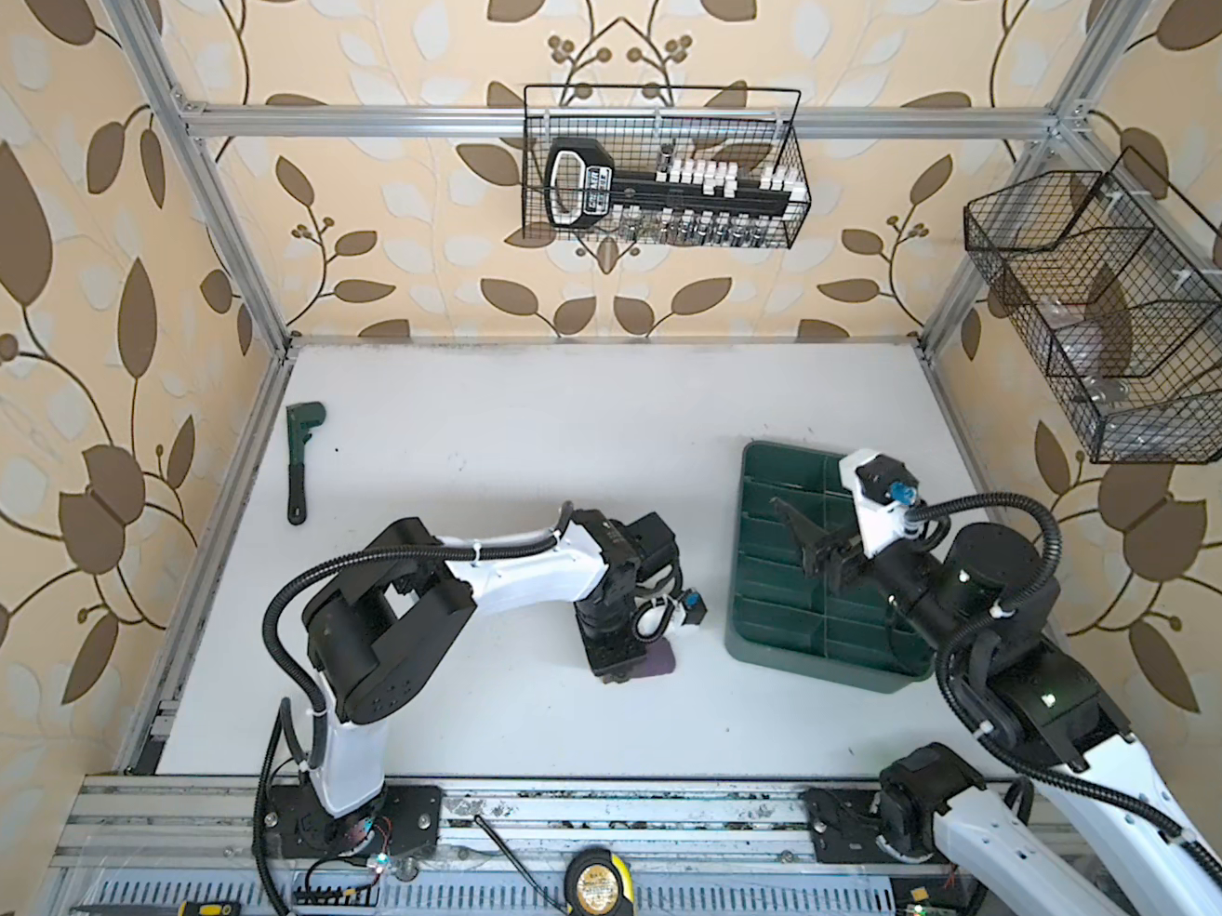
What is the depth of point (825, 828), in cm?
74.0
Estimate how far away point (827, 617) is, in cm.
83.5
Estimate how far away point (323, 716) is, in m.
0.535
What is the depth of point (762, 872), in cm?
72.4
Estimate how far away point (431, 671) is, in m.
0.506
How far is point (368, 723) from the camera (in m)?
0.499
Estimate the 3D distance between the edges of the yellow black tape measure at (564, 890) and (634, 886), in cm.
7.1
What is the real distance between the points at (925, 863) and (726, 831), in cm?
20.5
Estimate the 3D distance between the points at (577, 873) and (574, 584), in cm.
32.1
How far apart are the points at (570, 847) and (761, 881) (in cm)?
20.2
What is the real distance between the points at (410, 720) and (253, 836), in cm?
22.0
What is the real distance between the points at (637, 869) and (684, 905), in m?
0.055
